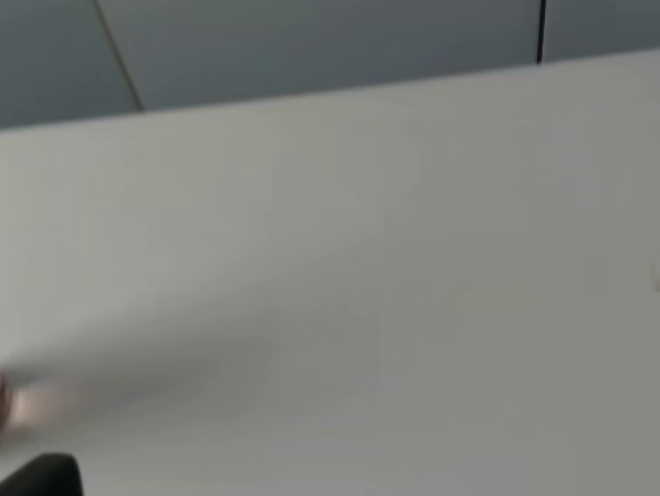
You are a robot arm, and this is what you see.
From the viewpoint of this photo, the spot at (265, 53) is 732mm away.
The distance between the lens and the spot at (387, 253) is 470mm.
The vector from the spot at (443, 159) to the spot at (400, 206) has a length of 47mm.
